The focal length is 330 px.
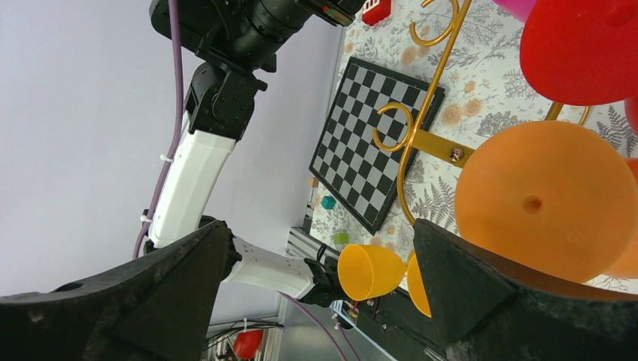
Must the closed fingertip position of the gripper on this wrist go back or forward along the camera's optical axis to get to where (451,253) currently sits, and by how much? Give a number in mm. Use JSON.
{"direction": "back", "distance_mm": 46}

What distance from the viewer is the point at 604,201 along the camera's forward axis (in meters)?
0.125

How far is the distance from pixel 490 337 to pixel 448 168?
0.529 meters

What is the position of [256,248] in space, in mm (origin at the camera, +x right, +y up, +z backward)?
(-112, -111, -560)

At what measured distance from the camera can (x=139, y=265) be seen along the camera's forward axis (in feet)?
0.299

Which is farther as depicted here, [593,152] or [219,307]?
[219,307]

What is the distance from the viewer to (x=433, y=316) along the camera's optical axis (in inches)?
4.79

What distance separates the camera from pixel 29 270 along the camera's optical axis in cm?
67.2

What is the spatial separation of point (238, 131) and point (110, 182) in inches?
20.22

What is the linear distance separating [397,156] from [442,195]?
120 mm

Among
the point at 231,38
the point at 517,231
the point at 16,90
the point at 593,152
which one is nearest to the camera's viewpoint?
the point at 593,152

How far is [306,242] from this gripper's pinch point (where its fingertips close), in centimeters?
78.8

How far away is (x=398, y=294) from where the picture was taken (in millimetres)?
634

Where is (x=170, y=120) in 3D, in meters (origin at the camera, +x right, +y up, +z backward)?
(-0.358, 0.150, -0.764)

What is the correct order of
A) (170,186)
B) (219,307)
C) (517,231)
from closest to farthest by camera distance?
(517,231) → (170,186) → (219,307)

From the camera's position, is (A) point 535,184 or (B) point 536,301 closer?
(B) point 536,301

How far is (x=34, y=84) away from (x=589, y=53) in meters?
0.840

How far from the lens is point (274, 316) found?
39.76 inches

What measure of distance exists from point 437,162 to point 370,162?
0.157m

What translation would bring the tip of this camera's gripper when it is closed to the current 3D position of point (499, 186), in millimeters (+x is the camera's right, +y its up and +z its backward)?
(89, 17, -12)

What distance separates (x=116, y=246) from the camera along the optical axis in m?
0.752

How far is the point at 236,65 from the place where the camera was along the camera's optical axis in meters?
0.342

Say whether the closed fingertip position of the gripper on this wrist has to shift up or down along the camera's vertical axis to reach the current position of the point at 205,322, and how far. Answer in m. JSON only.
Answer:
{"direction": "down", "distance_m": 0.033}

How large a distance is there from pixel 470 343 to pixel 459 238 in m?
0.034

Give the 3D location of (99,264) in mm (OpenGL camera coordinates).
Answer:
(-511, -184, -740)

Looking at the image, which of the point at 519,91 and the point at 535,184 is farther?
the point at 519,91

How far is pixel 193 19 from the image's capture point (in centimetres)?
29.8
